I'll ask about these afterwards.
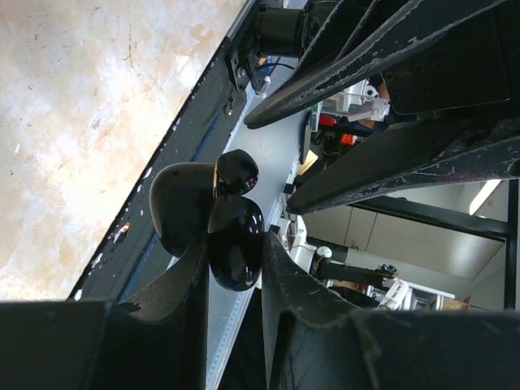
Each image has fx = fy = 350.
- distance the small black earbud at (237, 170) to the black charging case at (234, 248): 0.029 m.
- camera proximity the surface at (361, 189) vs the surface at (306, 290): The surface at (306, 290).
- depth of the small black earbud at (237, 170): 0.134 m.
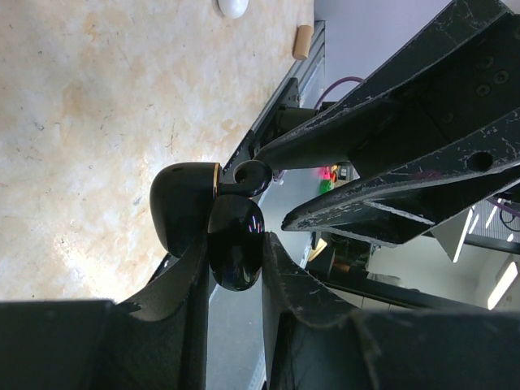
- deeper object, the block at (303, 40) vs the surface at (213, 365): The block at (303, 40).
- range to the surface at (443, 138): 0.175 m.
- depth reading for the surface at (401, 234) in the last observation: 0.189 m.
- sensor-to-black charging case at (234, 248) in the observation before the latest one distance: 0.128 m.
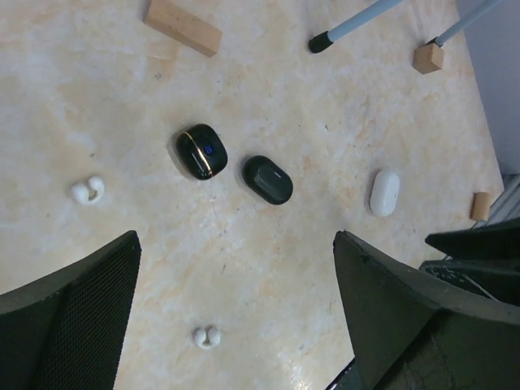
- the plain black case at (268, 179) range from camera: 0.384 m.
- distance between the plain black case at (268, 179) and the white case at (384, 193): 0.197 m.
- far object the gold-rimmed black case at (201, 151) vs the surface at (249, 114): The surface at (249, 114).
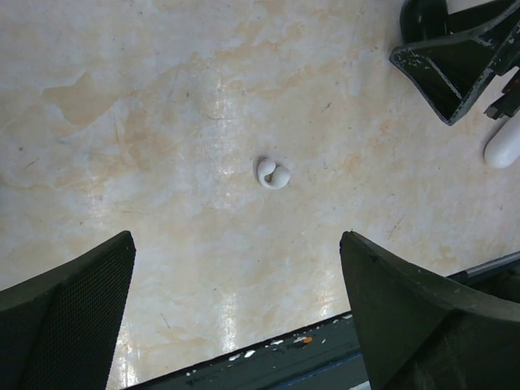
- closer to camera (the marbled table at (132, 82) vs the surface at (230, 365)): The marbled table at (132, 82).
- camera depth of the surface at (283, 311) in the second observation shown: 0.081 m.
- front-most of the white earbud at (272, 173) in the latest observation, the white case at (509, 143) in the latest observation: The white earbud.
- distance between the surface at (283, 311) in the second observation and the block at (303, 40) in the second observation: 0.585 m.
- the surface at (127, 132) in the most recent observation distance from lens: 0.230 m.
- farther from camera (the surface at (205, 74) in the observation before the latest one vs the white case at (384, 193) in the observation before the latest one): The white case at (384, 193) in the observation before the latest one.
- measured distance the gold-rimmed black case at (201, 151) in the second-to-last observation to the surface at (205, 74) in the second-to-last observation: 0.089 m.
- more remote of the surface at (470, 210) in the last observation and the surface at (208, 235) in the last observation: The surface at (470, 210) in the last observation.
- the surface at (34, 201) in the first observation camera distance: 0.221 m.
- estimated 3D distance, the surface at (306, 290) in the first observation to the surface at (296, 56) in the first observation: 0.459 m.
